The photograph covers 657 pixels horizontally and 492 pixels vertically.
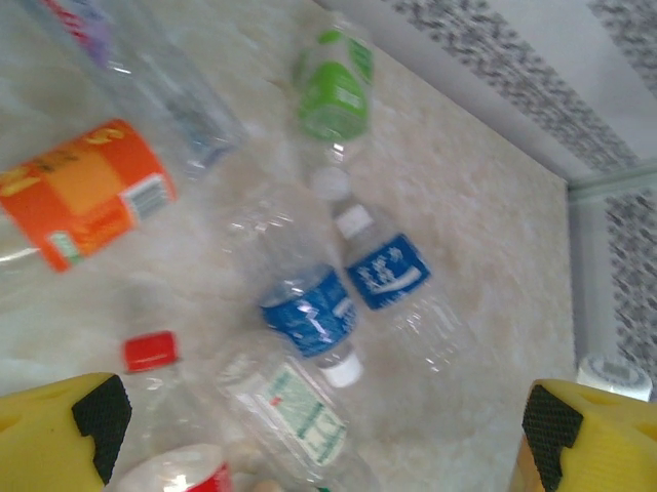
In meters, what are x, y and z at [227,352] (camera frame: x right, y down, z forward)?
(-0.070, 0.076, 0.300)

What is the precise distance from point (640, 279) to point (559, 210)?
170mm

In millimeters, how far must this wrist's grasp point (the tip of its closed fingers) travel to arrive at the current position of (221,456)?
177

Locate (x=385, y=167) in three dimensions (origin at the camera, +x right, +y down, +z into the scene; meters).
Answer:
(0.069, -0.088, 0.435)

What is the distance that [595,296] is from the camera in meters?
0.714

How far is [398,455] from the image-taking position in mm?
389

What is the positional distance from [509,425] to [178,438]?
425 mm

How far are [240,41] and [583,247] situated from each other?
0.712 meters

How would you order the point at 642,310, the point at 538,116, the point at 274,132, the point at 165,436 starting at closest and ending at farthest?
the point at 165,436 < the point at 274,132 < the point at 538,116 < the point at 642,310

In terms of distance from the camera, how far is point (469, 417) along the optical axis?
464mm

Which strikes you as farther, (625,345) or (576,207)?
(576,207)

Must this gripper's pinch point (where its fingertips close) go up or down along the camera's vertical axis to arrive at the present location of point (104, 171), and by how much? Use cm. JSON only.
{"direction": "up", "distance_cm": 7.5}

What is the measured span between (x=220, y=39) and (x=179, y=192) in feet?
0.460

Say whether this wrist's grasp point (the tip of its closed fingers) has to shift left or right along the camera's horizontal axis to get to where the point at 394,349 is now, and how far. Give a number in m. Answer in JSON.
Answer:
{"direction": "right", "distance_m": 0.073}

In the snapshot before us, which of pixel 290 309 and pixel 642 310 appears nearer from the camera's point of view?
pixel 290 309

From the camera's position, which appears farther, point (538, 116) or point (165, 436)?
point (538, 116)

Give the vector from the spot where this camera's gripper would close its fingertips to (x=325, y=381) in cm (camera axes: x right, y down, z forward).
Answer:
(0.3, 7.0, 22.3)

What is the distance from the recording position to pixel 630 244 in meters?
0.691

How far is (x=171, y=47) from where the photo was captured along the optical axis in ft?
0.865

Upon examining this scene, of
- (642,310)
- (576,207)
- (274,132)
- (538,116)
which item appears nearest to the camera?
(274,132)

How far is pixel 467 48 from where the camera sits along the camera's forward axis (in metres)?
0.472

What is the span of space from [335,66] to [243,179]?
0.121 meters

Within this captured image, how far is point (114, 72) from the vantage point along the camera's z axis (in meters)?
0.243

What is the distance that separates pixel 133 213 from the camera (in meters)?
0.220

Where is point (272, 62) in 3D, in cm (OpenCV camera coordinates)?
(-4.4, -17.0, 36.3)

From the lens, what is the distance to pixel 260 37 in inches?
14.11

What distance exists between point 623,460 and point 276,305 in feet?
0.768
